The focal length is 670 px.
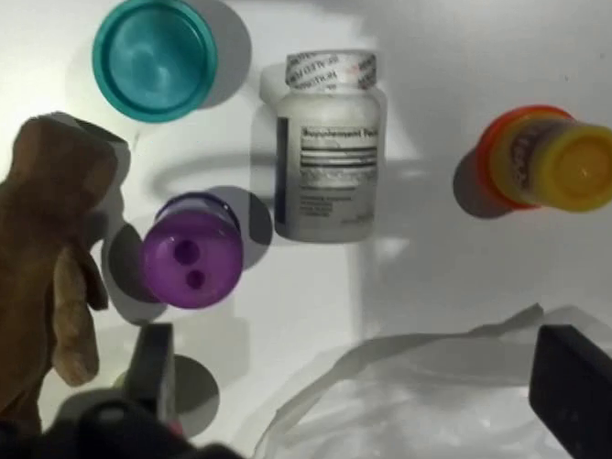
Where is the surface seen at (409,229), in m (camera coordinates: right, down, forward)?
(0.052, 0.000, 0.354)

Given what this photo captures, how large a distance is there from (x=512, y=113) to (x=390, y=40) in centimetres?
7.0

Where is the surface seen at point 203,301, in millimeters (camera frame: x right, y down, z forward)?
(-45, 32, 290)

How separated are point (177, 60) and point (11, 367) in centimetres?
15.6

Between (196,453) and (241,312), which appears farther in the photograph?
(241,312)

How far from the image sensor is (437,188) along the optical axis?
1.153ft

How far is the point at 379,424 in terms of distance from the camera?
0.329 m

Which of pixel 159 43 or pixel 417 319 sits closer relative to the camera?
pixel 159 43

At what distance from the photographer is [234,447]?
0.370m

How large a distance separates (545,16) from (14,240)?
0.267 metres

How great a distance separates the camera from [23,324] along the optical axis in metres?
0.292

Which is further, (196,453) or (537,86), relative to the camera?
(537,86)

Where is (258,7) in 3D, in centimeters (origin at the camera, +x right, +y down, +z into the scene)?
(-2.3, -10.5, 32.2)

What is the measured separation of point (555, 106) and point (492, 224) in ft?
0.212

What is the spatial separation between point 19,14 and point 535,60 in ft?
0.814

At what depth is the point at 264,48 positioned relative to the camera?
32.6 cm

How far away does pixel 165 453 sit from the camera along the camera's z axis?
97mm

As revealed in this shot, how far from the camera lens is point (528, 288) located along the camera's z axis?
36.9 centimetres

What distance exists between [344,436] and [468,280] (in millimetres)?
105

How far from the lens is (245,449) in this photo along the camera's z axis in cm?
37.0

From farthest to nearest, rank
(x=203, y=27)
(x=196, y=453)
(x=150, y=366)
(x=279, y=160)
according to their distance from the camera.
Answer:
(x=279, y=160), (x=203, y=27), (x=150, y=366), (x=196, y=453)

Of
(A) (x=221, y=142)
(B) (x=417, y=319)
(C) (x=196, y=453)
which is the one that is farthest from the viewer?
(B) (x=417, y=319)

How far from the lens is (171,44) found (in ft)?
0.890
